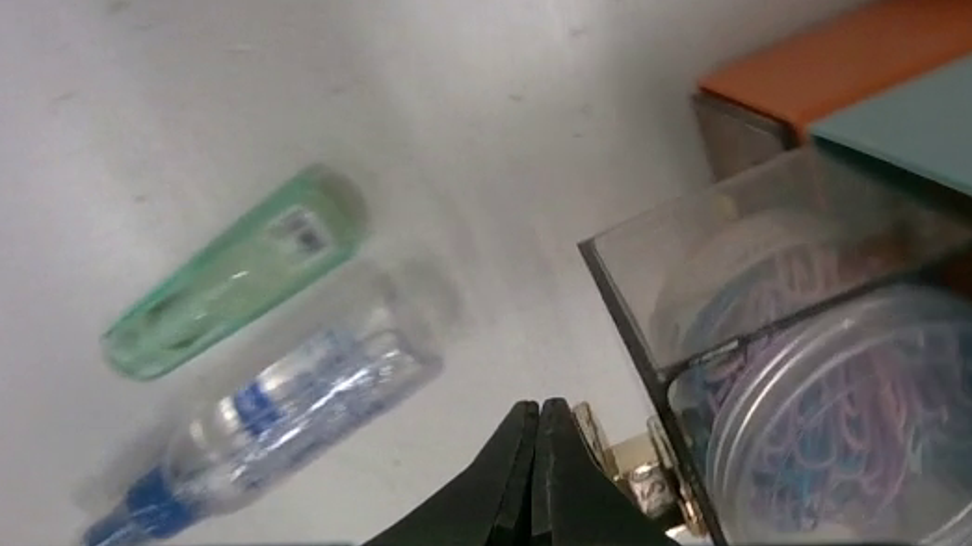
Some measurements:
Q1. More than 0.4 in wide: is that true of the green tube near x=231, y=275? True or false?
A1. true

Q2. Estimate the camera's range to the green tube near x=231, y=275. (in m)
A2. 0.212

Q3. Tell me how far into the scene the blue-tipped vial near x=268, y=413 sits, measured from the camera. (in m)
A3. 0.235

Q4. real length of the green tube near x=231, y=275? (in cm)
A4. 9.3

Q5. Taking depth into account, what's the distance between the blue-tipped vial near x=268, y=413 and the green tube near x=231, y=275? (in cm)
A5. 4.8

